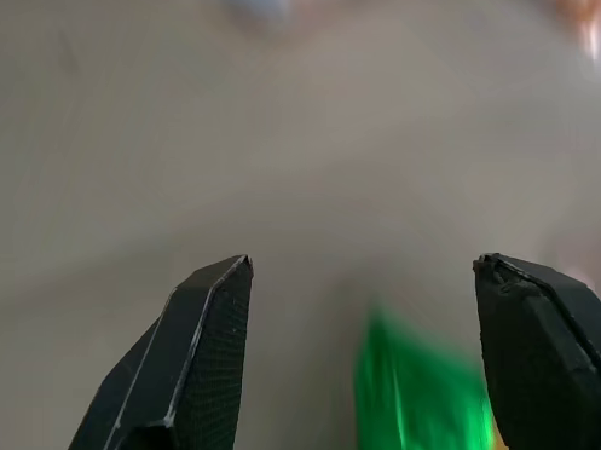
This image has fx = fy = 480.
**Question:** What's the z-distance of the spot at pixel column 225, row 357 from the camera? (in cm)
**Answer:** 7.8 centimeters.

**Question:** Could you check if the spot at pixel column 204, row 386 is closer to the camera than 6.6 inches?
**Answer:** Yep.

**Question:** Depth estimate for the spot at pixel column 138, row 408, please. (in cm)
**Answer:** 5.9 centimeters.

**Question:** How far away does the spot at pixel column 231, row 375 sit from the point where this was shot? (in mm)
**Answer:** 81 millimeters.

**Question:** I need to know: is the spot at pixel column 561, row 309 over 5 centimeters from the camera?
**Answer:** Yep.

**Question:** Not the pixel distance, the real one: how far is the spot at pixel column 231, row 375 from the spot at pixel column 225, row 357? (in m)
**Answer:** 0.005 meters.

